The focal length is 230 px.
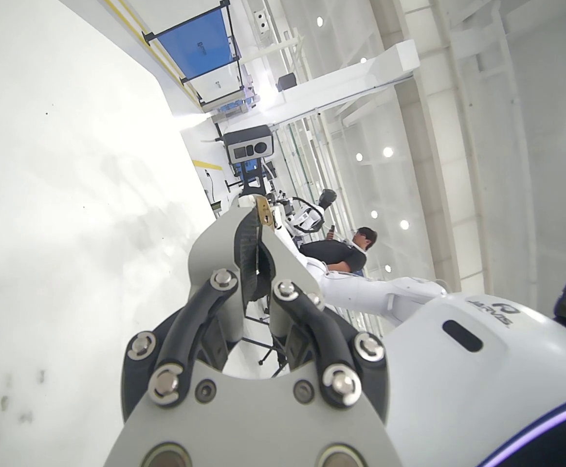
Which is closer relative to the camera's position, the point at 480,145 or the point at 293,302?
the point at 293,302

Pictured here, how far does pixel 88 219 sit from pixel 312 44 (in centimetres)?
612.3

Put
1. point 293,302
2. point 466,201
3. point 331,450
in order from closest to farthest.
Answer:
1. point 331,450
2. point 293,302
3. point 466,201

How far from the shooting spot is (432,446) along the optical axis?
0.279 m

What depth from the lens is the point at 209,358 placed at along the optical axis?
0.256 ft

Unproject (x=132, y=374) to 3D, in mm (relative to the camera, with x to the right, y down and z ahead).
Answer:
(-43, 41, 62)

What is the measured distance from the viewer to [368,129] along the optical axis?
4.712m

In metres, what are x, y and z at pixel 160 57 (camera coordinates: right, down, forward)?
(-1.605, -2.343, 2.800)

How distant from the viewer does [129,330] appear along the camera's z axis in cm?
24.8

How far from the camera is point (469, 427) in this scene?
272 millimetres

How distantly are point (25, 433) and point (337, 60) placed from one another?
226.52 inches

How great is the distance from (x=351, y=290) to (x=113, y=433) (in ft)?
1.789

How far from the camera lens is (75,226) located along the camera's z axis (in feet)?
0.709

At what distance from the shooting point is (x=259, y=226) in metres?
0.125

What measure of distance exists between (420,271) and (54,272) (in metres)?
5.325

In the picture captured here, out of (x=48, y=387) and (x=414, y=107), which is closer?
(x=48, y=387)

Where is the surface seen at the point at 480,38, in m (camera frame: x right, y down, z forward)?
(2.317, -2.271, 2.591)

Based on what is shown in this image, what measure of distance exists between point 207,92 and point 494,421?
5.101m

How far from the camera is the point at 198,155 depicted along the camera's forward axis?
10.463 feet

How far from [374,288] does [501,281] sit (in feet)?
13.451

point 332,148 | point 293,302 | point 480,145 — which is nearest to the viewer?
point 293,302

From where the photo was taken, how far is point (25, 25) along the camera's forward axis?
19.8cm

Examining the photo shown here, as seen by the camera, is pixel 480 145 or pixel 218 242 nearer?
pixel 218 242
